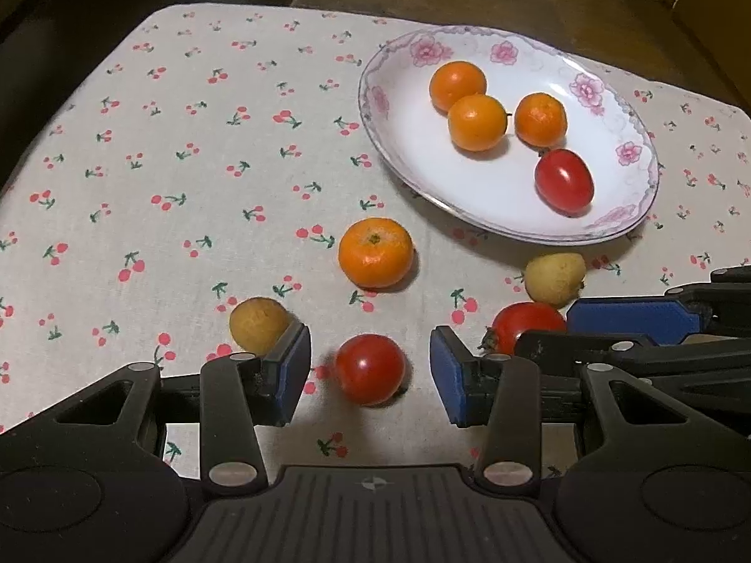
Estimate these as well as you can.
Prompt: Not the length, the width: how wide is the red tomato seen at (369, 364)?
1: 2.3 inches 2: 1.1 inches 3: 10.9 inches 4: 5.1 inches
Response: 2

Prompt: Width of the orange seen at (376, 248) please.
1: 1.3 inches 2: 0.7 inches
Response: 1

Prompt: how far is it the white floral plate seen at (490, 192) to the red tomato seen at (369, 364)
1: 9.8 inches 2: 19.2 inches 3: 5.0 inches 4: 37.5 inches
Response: 3

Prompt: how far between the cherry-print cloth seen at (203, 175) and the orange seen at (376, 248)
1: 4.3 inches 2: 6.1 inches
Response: 1

